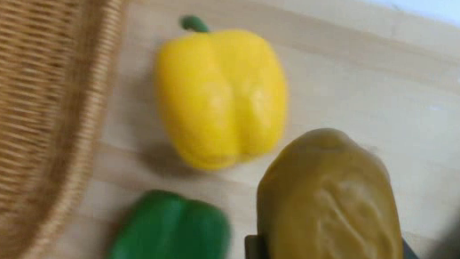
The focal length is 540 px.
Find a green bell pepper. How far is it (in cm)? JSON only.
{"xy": [164, 252], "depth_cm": 28.5}
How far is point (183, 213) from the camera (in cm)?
29.1
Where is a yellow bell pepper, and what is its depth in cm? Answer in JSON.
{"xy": [223, 97], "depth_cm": 27.9}
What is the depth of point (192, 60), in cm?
27.8
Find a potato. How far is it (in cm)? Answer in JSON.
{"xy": [334, 239], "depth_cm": 15.5}
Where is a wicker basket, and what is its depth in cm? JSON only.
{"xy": [12, 113], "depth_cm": 34.3}
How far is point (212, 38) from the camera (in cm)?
28.4
